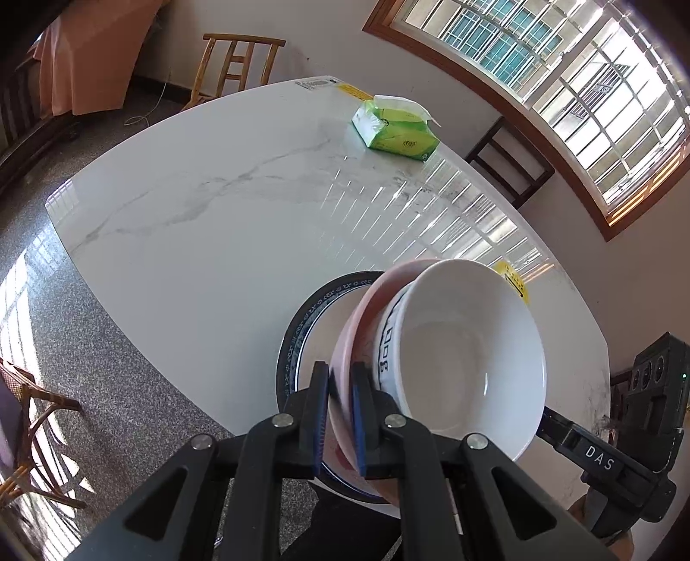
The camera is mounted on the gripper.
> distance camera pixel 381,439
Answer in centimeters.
The depth is 7.2 cm.
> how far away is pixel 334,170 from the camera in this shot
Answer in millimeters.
Around 329 mm.
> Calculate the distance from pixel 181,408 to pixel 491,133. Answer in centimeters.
Roughly 155.8 cm.
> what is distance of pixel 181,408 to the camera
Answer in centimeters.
Its depth is about 69.8 cm.
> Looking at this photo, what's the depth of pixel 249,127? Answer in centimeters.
That's 31.3 cm.
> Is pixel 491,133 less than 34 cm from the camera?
No
